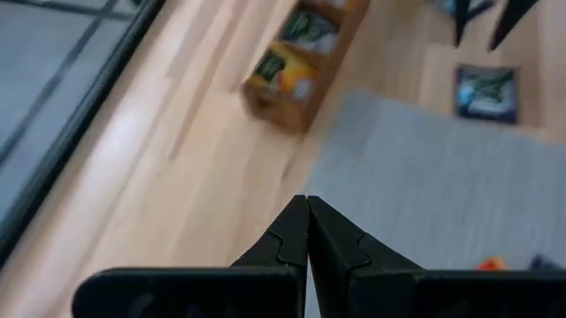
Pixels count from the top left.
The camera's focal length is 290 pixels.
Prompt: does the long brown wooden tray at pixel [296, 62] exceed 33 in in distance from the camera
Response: No

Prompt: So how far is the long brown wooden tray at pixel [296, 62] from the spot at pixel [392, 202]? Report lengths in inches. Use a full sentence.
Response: The Euclidean distance from the long brown wooden tray at pixel [296, 62] to the spot at pixel [392, 202] measures 7.7 in.

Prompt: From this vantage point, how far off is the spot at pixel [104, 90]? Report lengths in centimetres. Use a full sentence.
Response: The distance from the camera to the spot at pixel [104, 90] is 39.8 cm.

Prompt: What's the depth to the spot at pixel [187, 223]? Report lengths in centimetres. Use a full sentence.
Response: In this image, the depth of the spot at pixel [187, 223] is roughly 32.3 cm.

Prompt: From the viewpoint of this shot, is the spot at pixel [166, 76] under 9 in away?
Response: No

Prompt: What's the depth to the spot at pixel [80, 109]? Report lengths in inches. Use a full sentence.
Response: From the viewpoint of this photo, the spot at pixel [80, 109] is 15.0 in away.

